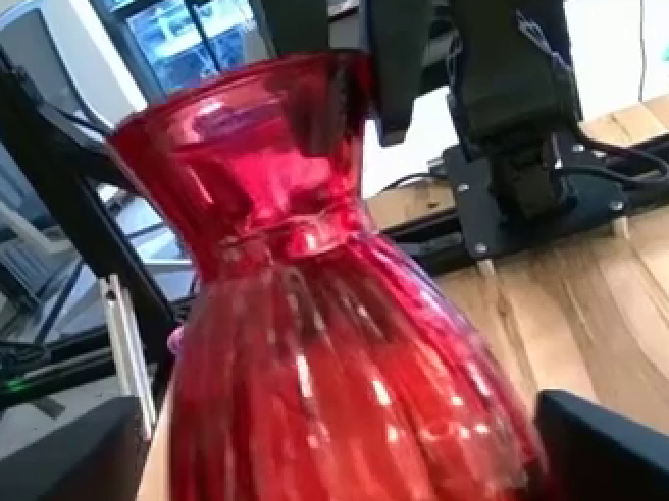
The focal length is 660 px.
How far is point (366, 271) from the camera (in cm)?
7.9
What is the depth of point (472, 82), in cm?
47.6
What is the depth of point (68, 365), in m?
0.72
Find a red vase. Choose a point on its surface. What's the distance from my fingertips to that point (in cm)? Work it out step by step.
Where the fingertips would meet: at (342, 418), depth ≈ 10.9 cm
Red vase: at (357, 453), depth ≈ 6.9 cm
Ahead = object depth − fingertip depth = 6.9 − 10.9 = -4.0 cm
Right of the fingertips ≈ -0.2 cm
Down from the fingertips ≈ -0.3 cm
Straight-line distance = √(ahead² + right² + down²) = √((-4.0)² + (-0.2)² + (-0.3)²) = 4.0 cm
